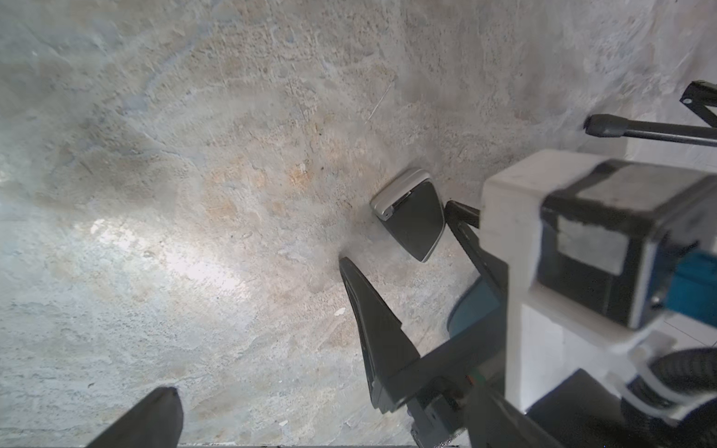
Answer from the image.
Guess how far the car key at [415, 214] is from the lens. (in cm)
19.8 cm

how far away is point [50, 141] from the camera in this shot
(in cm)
9.1 cm

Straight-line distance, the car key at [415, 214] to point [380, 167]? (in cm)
3.7 cm

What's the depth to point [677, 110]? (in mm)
424 mm

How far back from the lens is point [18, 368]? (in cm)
11.5 cm

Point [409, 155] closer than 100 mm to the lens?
no

